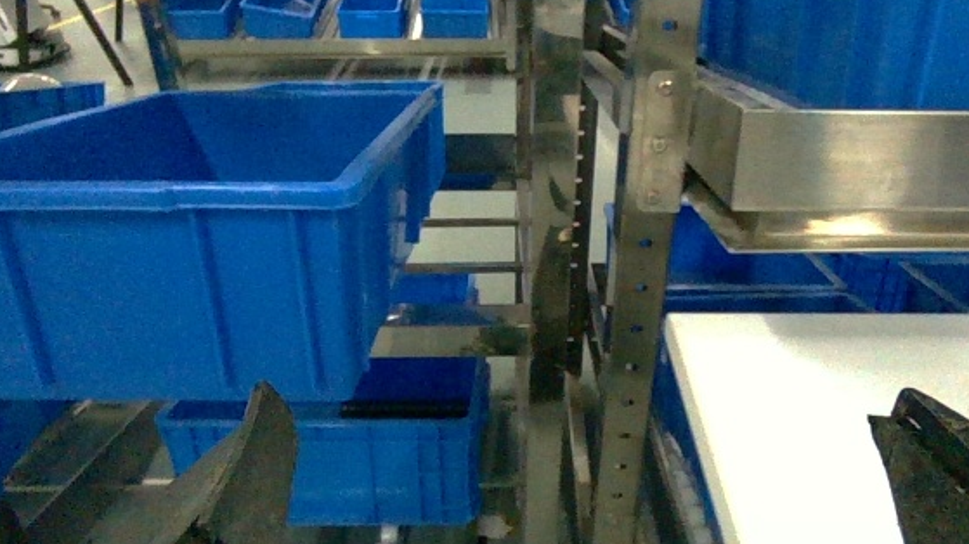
How far do the arm's fingertips sit from the large blue crate at column 170, row 243? Roughly is fine.
Answer:
Approximately 0.44 m
